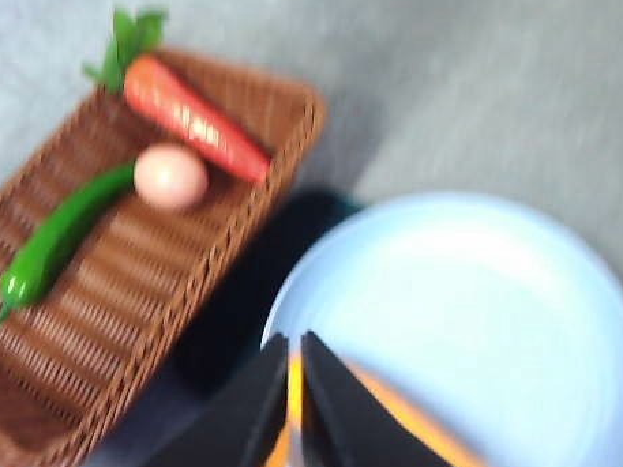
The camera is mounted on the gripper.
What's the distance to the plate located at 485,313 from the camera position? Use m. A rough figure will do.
around 0.36 m

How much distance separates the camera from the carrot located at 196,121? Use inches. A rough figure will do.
around 18 in

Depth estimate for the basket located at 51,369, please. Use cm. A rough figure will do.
around 40 cm

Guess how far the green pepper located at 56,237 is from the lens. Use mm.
around 424 mm

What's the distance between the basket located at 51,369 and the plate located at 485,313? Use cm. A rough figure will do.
around 28 cm

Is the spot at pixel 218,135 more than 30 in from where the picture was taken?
no

